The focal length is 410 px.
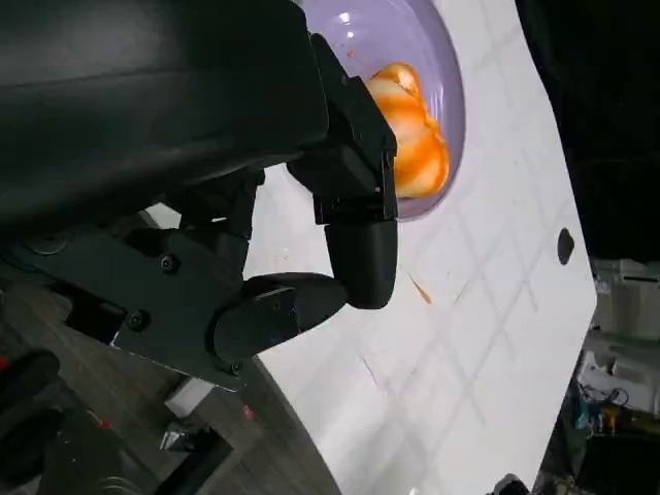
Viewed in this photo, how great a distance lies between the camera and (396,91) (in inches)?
11.58

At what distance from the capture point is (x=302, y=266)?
298 mm

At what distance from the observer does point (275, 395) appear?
296 millimetres

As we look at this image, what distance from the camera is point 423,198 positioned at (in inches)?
14.15

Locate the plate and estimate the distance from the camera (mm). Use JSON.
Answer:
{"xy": [438, 62], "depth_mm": 378}

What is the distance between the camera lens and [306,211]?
0.302 m

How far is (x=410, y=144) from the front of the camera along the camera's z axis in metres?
0.297
